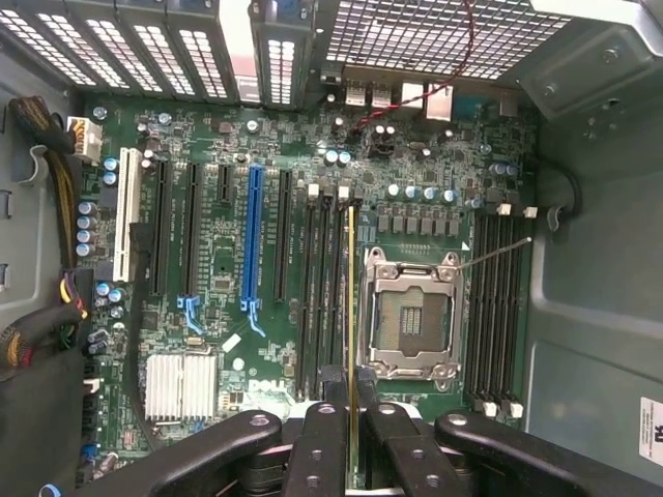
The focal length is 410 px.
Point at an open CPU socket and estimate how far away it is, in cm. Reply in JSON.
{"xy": [412, 316], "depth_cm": 29.7}
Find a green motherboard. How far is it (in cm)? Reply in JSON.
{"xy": [223, 259], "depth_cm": 28.4}
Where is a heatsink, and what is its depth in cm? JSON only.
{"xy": [181, 384], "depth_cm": 27.6}
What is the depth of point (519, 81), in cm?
25.5
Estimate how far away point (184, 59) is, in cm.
21.6
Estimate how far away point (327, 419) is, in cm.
10.3
